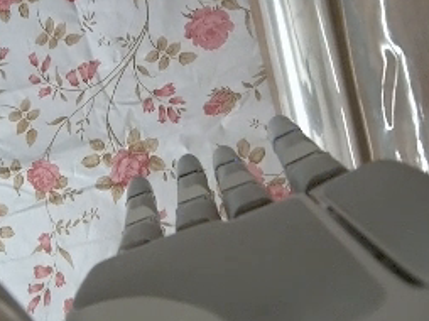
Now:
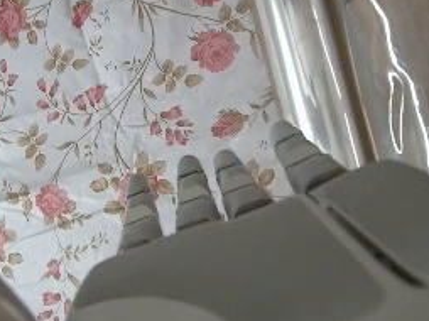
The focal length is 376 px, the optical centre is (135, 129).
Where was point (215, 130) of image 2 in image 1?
[207, 109]
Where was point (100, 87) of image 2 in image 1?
[93, 62]
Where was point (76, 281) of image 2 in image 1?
[68, 256]
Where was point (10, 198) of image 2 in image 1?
[2, 172]
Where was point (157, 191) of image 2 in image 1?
[149, 168]
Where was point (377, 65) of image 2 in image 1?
[371, 39]
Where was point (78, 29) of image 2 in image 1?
[71, 3]
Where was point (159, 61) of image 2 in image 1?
[153, 38]
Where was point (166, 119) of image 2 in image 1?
[159, 96]
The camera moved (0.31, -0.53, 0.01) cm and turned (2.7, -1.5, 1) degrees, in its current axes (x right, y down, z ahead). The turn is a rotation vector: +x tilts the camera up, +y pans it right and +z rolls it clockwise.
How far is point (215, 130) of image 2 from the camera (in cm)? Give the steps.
Match in image 1: (207, 109)
Lens distortion: small
Without the rotation = (207, 109) rotated by (-2.7, 1.5, -1) degrees = (217, 125)
Disparity in y = 125 - 130 = -5 px, too small to triangulate
Depth ~ 51.2 cm
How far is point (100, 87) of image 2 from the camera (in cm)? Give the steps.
Match in image 1: (93, 62)
Lens distortion: small, but non-square pixels can throw off triangulation
Depth ~ 57.0 cm
